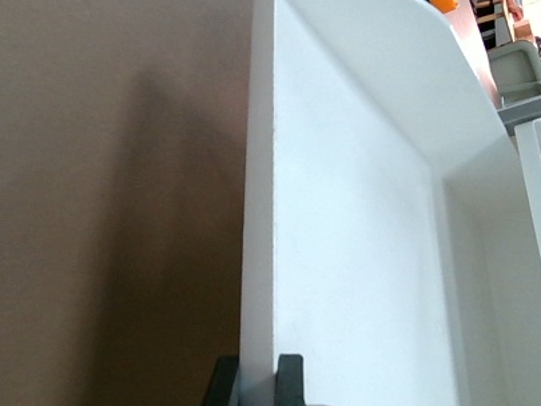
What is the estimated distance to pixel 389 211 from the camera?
28.1cm

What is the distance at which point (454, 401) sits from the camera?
26.9 cm

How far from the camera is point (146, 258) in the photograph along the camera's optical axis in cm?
24.3

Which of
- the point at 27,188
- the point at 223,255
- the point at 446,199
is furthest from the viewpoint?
the point at 446,199

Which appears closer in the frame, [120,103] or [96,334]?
[96,334]

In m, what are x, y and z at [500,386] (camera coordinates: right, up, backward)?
(0.139, -0.111, -0.309)

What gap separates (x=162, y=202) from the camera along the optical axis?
0.259 m

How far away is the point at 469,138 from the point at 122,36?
0.703 ft

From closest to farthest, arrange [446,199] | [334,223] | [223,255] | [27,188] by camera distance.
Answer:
[27,188]
[334,223]
[223,255]
[446,199]

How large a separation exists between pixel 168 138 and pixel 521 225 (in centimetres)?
23.9

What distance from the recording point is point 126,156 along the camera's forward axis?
24.5cm

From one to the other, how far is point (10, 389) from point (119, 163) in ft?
0.339

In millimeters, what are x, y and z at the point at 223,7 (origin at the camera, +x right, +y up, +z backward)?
(-31, 130, -341)

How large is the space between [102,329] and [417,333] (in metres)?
0.153

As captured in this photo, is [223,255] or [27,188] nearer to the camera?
[27,188]

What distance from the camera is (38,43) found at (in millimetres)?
217

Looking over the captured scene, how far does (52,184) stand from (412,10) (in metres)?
0.192

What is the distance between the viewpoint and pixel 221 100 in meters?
0.317

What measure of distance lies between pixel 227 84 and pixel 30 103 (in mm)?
142

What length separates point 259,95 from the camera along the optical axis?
18.3 cm

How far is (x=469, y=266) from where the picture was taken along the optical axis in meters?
0.334

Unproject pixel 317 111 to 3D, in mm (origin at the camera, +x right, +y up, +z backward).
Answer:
(23, 45, -255)

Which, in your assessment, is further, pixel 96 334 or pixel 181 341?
pixel 181 341
